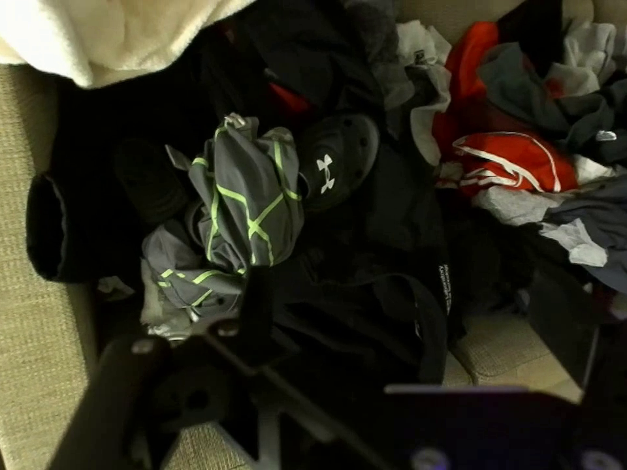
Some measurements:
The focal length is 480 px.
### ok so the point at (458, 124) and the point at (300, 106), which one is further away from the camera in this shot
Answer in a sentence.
That would be the point at (458, 124).

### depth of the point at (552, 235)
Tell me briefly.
About 0.808m.

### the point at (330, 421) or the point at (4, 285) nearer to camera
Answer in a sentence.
The point at (330, 421) is nearer the lens.

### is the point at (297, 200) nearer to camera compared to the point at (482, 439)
No.

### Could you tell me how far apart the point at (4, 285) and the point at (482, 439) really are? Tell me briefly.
About 0.590m apart.

